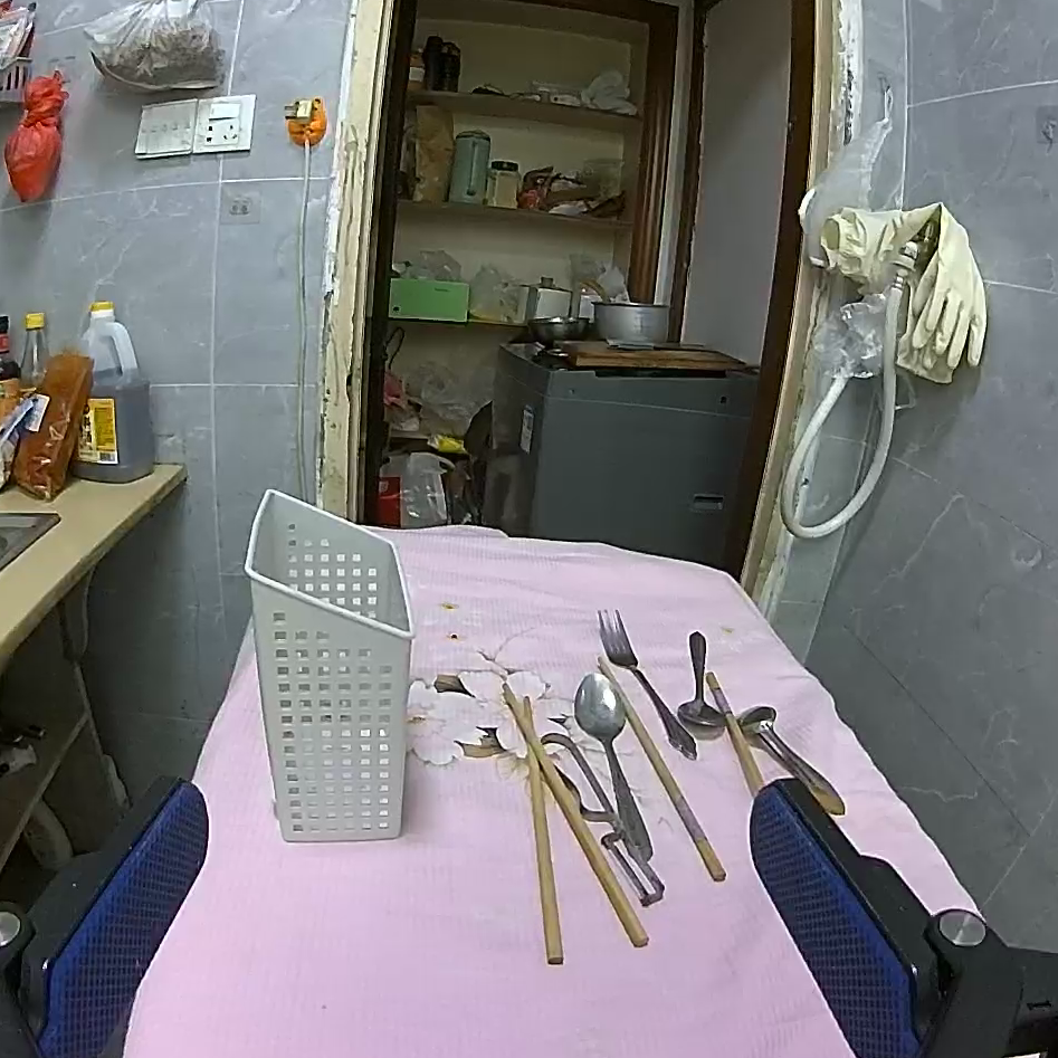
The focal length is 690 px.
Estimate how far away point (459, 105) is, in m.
1.772
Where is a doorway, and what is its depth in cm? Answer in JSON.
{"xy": [581, 261], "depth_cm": 200.3}
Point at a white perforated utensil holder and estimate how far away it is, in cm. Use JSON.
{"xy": [330, 697], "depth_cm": 31.9}
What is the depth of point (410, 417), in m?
2.153
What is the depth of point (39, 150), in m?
0.648
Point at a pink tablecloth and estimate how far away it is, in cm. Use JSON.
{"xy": [447, 1032], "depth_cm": 26.2}
